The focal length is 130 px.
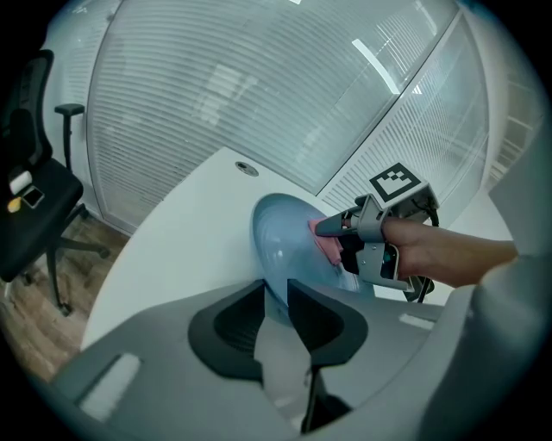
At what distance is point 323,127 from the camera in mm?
364

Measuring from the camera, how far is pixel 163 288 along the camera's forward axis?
0.076 metres

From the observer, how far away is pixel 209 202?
0.557ft

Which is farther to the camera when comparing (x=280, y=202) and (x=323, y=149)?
(x=323, y=149)

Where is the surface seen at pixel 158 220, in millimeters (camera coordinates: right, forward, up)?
(-122, 107, -2)

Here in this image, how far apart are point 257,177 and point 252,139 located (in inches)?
6.45

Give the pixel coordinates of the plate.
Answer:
(280, 228)

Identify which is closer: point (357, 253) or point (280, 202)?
point (357, 253)

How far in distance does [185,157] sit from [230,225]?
0.414 metres

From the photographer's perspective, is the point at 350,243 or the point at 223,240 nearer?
the point at 223,240

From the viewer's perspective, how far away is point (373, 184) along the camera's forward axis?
0.149m

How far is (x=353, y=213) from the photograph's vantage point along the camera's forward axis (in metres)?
0.177

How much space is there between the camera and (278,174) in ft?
1.530

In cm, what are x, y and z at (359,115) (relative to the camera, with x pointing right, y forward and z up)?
(28.5, 33.2, 35.6)

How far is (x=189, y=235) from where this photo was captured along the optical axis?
12.1 centimetres

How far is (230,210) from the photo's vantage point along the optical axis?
0.185 m

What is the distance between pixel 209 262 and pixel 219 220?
0.059 meters

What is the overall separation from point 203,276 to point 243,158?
343 mm
